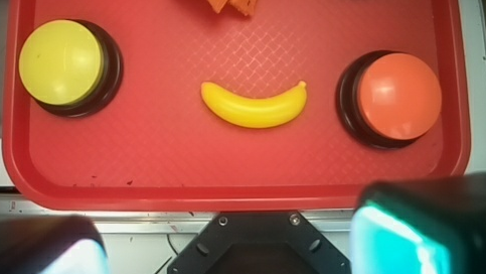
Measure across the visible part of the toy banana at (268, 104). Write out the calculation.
Real span ≈ 8.3 cm
Edge pixels: (206, 105), (305, 104)
Span in the image = √((305 - 206)² + (105 - 104)²) = 99 px
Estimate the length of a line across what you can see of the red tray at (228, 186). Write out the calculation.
Real span ≈ 40.6 cm
Edge pixels: (7, 46), (461, 46)
Span in the image = 461 - 7 = 454 px
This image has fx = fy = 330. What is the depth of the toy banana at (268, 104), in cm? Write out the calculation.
Depth = focal length × real span / span in the image = 330 × 8.3 / 99 = 27.7 cm
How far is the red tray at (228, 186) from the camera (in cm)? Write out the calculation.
Depth = focal length × real span / span in the image = 330 × 40.6 / 454 = 29.5 cm
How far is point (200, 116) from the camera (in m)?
0.294
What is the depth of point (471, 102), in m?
0.304
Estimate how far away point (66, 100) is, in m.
0.264
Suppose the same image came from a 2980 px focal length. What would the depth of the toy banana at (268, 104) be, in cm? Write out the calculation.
Depth = focal length × real span / span in the image = 2980 × 8.3 / 99 = 249.8 cm
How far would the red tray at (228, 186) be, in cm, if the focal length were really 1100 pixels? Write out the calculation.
Depth = focal length × real span / span in the image = 1100 × 40.6 / 454 = 98.4 cm
